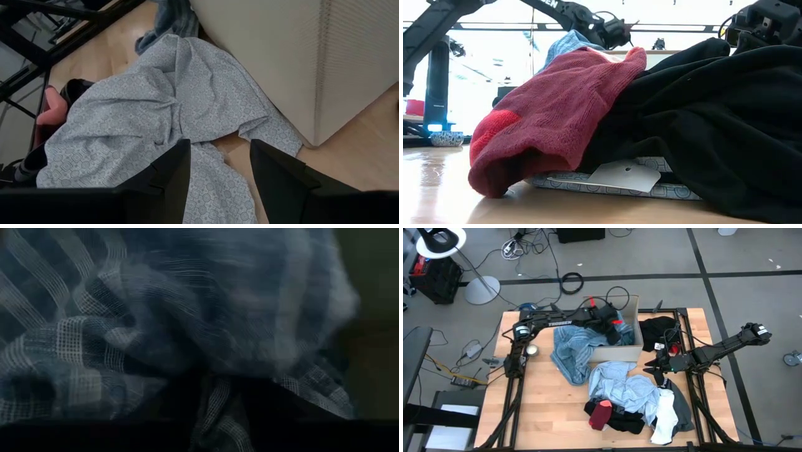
> The light blue patterned garment at pixel (144,118) — depth? Use inches. Just the number.
8.9
> What lateral offset separates the light blue patterned garment at pixel (144,118) from the gripper's fingertips? Use inches.
left 2.9
